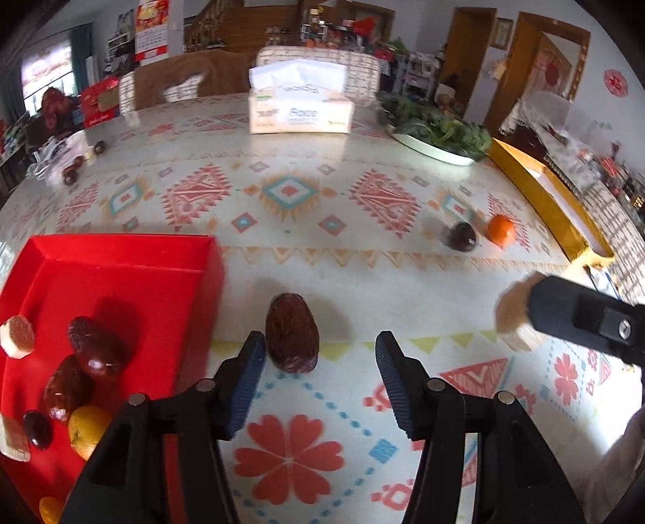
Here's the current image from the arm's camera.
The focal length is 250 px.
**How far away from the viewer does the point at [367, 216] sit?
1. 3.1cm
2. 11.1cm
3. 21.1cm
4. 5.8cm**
3. 21.1cm

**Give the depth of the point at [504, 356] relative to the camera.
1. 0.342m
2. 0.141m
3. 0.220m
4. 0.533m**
2. 0.141m

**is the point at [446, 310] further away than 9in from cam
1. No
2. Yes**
1. No

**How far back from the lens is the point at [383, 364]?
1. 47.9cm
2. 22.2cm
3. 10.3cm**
3. 10.3cm

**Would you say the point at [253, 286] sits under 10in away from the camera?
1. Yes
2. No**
1. Yes

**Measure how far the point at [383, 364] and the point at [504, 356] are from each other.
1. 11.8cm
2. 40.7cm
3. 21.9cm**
1. 11.8cm

